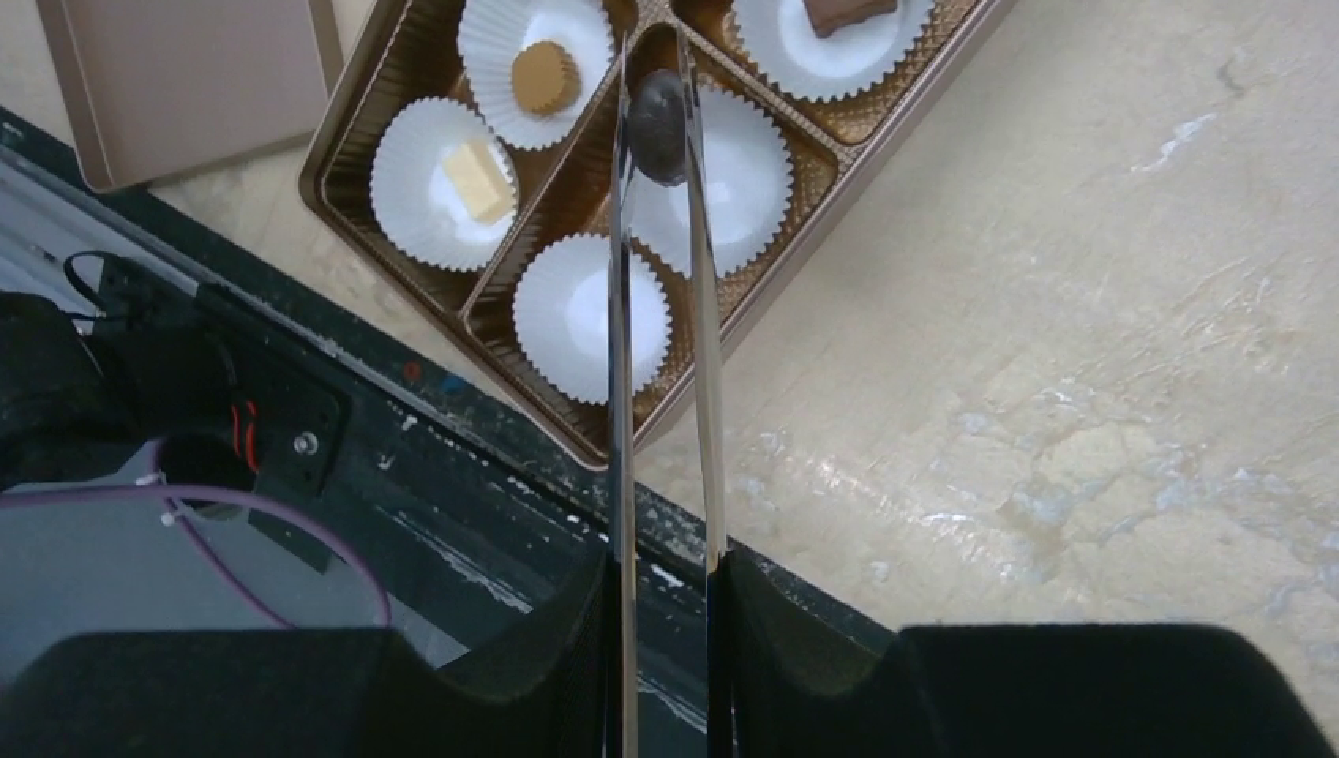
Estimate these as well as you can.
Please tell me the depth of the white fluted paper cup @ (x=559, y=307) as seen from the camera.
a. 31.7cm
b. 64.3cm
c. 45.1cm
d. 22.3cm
a
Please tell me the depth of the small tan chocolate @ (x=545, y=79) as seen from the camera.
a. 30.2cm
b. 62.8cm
a
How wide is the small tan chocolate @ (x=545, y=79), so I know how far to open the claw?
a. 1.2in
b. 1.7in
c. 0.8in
a
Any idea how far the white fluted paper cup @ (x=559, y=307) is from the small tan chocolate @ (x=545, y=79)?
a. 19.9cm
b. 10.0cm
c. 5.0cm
b
